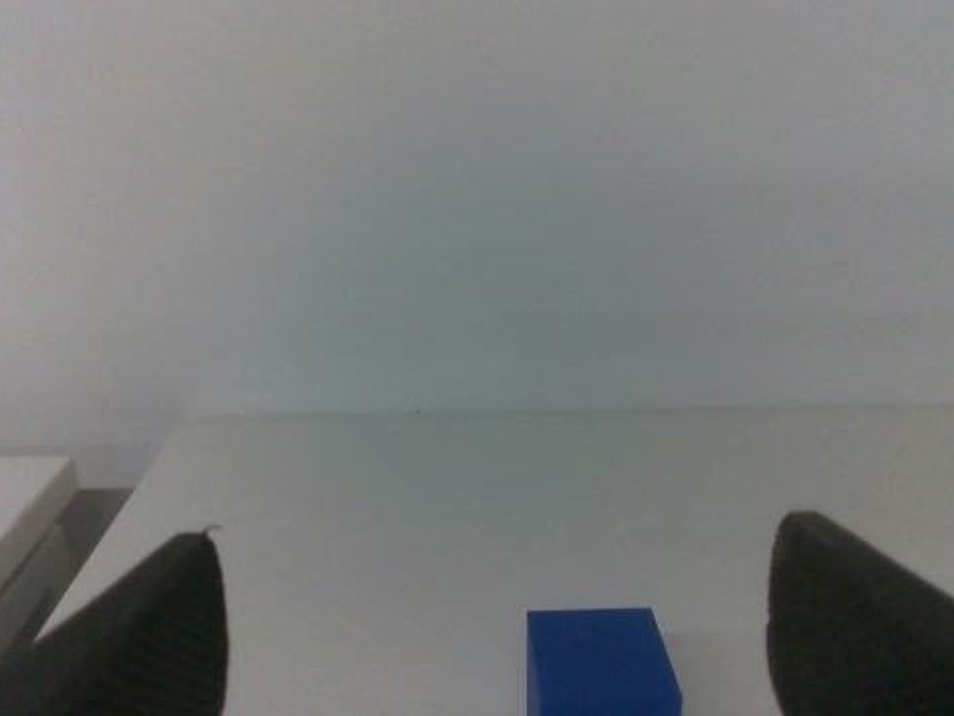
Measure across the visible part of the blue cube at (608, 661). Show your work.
Real size ≈ 5.3 cm
Edges: (527, 661), (670, 661)
Size in pixels = 670 - 527 = 143 px
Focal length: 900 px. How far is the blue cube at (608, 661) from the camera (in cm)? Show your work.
Depth = focal length · real size / size in pixels = 900 · 5.3 / 143 = 33.4 cm
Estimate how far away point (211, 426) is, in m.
0.647
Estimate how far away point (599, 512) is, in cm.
53.1
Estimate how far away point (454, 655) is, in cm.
41.7
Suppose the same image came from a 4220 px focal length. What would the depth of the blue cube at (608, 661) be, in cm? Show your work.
Depth = focal length · real size / size in pixels = 4220 · 5.3 / 143 = 156.4 cm
